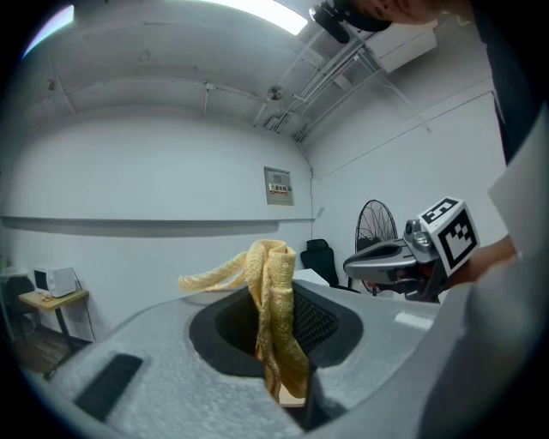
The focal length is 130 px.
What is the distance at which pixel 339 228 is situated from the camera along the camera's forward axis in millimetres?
1725

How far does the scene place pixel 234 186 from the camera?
4.736 ft

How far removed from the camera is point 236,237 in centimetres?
147.3

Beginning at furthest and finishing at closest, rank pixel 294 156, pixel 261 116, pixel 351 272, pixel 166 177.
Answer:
1. pixel 294 156
2. pixel 261 116
3. pixel 166 177
4. pixel 351 272

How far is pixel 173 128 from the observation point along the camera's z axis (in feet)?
3.728

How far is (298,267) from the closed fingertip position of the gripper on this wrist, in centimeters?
175.3

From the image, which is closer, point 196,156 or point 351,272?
point 351,272

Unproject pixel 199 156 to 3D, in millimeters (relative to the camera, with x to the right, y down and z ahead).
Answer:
(-854, -695, 1276)

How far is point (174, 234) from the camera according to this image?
44.46 inches

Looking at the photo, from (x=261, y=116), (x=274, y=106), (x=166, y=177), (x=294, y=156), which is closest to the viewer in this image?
(x=166, y=177)

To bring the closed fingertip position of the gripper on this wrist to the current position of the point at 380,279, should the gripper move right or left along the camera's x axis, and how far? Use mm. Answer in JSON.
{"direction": "right", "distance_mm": 132}

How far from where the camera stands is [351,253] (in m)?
1.551

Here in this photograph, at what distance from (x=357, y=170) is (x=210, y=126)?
2021mm

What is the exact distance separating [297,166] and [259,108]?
1092mm

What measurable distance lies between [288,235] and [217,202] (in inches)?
39.57

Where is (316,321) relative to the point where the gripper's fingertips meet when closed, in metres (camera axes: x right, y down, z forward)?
(0.018, 0.012, -0.045)

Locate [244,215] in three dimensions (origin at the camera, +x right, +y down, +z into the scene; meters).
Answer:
(-0.343, -0.019, 1.437)

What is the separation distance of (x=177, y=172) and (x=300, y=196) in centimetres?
165.3

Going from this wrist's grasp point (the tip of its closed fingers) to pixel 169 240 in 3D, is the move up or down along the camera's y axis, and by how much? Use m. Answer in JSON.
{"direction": "down", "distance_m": 0.183}

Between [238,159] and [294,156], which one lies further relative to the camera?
[294,156]

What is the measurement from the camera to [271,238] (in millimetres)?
1712

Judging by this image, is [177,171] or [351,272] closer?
[351,272]

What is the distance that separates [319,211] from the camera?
2.032 m

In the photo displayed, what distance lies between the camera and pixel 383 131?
1.121 m

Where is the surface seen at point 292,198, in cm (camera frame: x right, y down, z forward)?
(26.0, -27.8, 187.8)

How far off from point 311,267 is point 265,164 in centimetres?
156.8

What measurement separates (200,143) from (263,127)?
1108 mm
